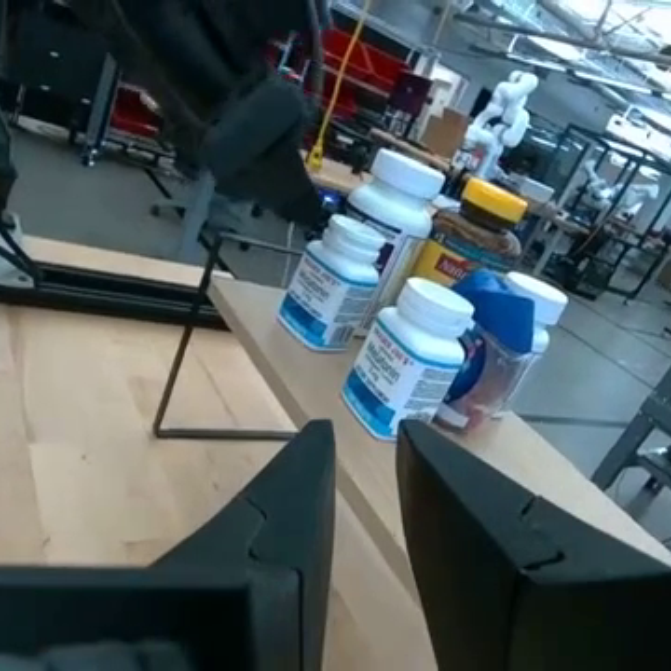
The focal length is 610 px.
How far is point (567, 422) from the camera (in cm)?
332.7
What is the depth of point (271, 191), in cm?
32.9
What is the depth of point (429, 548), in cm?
8.6
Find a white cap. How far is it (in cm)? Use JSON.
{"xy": [401, 170], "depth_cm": 41.9}
